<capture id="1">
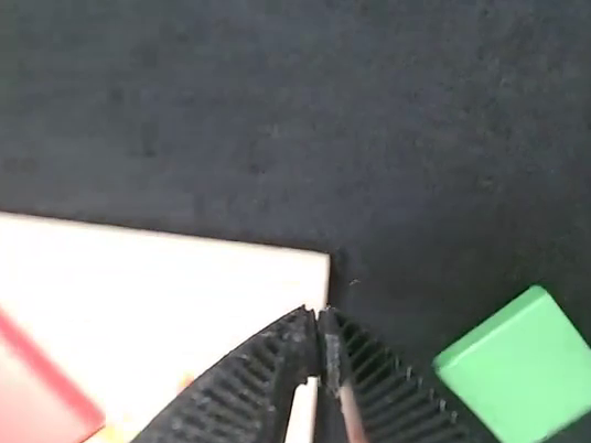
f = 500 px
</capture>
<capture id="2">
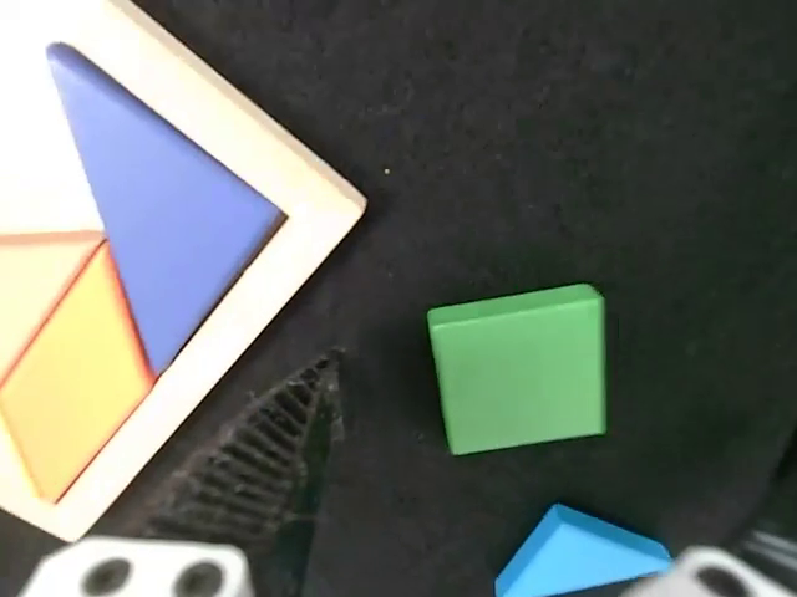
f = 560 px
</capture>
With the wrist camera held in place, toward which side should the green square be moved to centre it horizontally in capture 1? Left.
